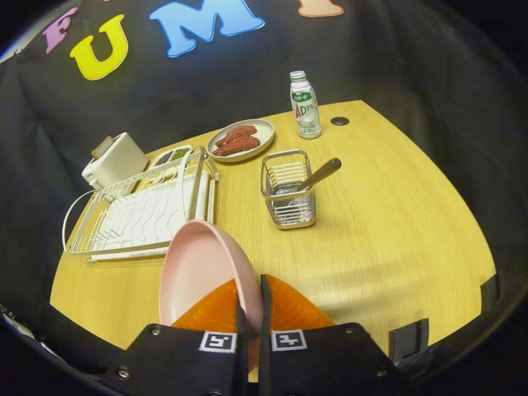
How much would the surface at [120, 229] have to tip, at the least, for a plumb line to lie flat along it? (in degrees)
86°
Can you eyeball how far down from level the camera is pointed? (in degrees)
45°
